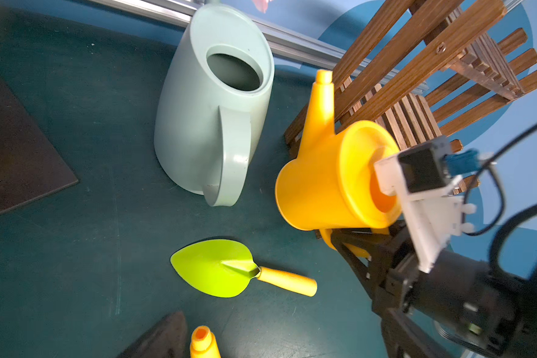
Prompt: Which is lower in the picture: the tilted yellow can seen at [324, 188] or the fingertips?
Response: the fingertips

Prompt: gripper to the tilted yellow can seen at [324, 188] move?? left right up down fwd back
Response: right: 35 millimetres, up: 4 millimetres, forward: 104 millimetres

